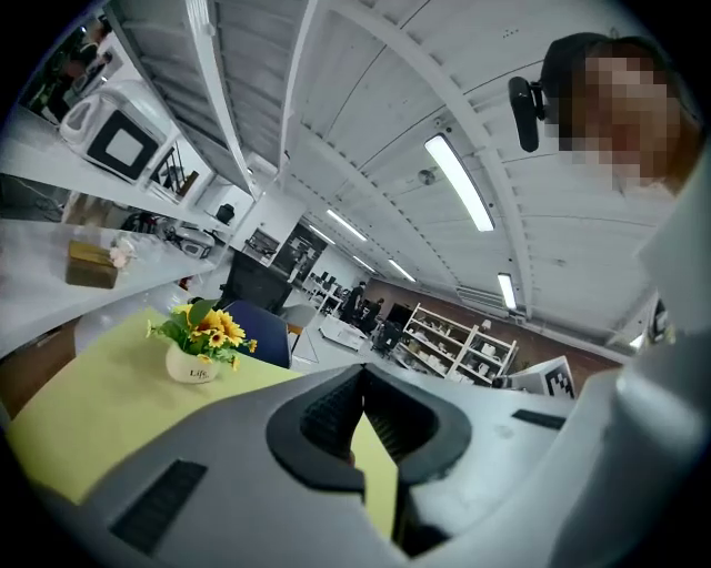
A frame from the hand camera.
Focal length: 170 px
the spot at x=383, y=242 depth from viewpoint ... 4.6 m
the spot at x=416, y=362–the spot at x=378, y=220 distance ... 3.7 m
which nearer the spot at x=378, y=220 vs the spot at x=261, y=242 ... The spot at x=378, y=220
